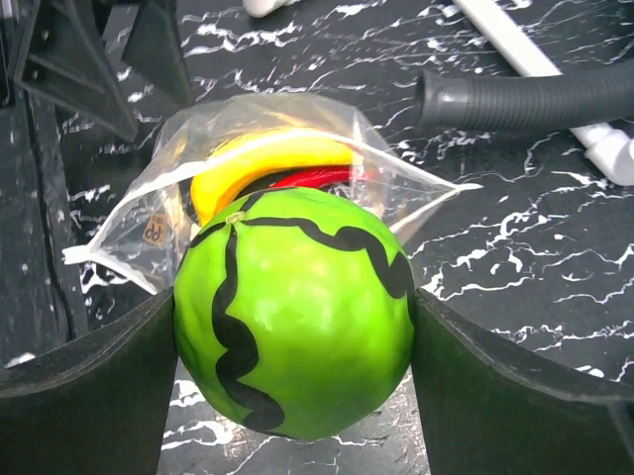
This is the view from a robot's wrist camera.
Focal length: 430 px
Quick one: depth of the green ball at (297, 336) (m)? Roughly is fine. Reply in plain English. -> The distance between the lens and the green ball at (297, 336) is 0.11 meters.
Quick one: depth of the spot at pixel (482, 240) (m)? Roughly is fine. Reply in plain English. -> The distance between the lens and the spot at pixel (482, 240) is 0.40 meters.
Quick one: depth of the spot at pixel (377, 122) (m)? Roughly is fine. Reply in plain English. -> The distance between the lens and the spot at pixel (377, 122) is 0.44 meters.
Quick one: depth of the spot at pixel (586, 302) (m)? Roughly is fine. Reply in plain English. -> The distance between the lens and the spot at pixel (586, 302) is 0.39 meters.
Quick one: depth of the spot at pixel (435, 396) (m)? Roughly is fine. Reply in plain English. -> The distance between the lens and the spot at pixel (435, 396) is 0.11 meters.
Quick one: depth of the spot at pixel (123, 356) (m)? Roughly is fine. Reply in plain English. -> The distance between the lens and the spot at pixel (123, 356) is 0.09 meters.
